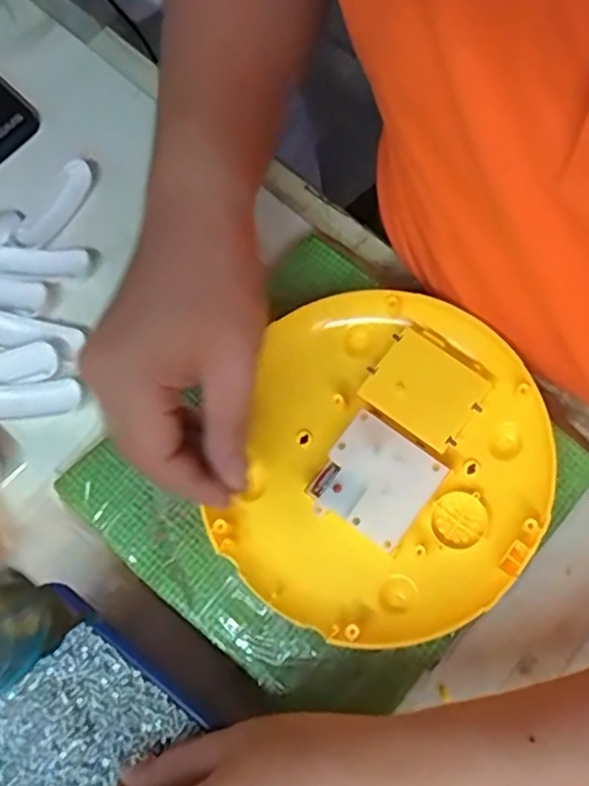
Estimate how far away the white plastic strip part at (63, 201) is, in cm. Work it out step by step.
Edge pixels: (91, 161), (27, 247)
Actual size ~ 7.0 cm
Size in the image = sqrt((91 - 27)**2 + (247 - 161)**2) = 107 px
Focal length ~ 660 px
Distance from the camera = focal length * actual size / size in the image = 660 * 7.0 / 107 = 43.2 cm
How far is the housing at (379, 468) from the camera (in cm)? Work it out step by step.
Edge pixels: (379, 289), (379, 648)
Actual size ~ 19.5 cm
Size in the image = 648 - 289 = 359 px
Distance from the camera = focal length * actual size / size in the image = 660 * 19.5 / 359 = 35.8 cm
